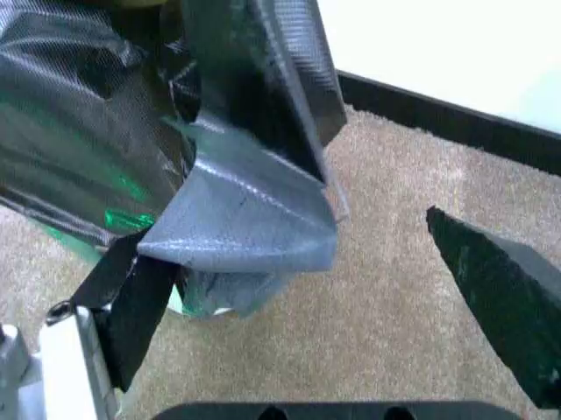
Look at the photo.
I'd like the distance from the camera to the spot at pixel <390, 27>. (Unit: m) 0.458
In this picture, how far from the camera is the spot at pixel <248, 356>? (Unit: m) 0.336
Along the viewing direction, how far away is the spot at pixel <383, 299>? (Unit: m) 0.366
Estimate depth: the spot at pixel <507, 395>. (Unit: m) 0.309
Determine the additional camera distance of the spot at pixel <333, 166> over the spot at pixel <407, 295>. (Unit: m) 0.111
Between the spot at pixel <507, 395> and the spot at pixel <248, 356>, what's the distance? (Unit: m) 0.289
